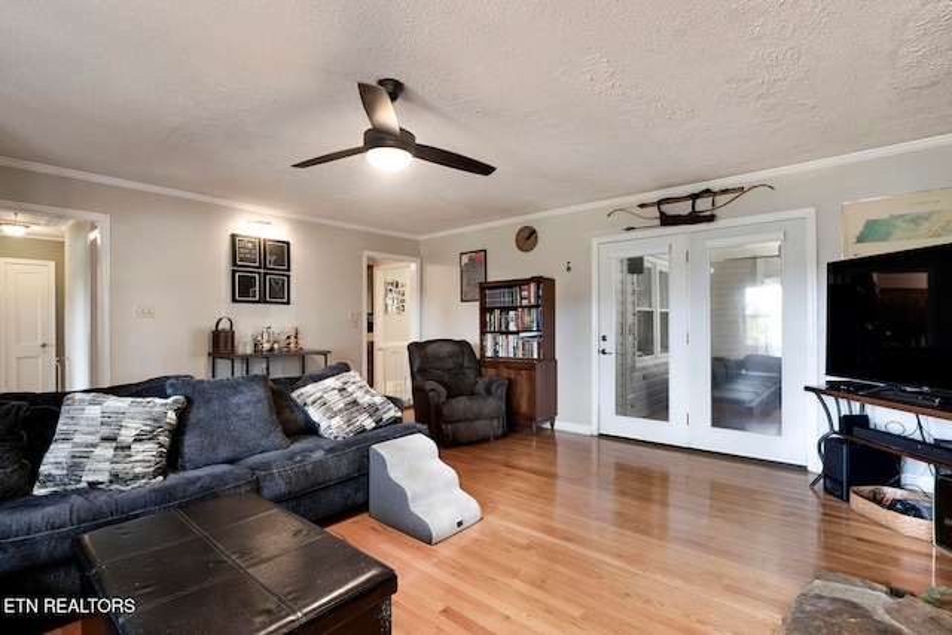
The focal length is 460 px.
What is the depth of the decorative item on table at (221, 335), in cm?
443.8
